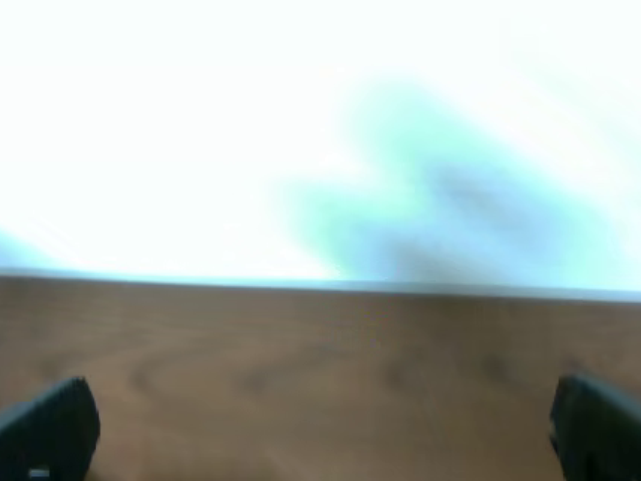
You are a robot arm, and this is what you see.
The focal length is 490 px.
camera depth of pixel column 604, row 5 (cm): 31.7
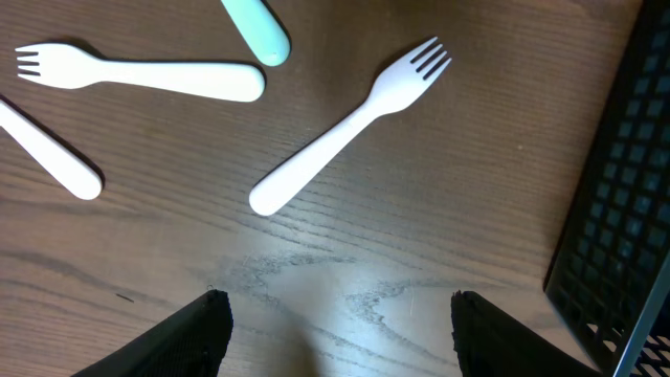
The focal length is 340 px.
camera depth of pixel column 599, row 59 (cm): 20.7
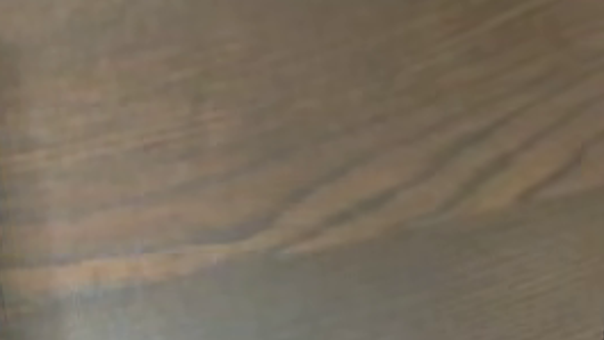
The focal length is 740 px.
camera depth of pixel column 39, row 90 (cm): 44.0
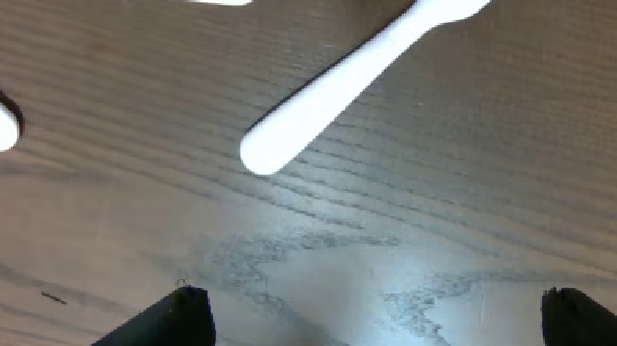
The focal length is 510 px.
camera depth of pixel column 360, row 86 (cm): 22.1
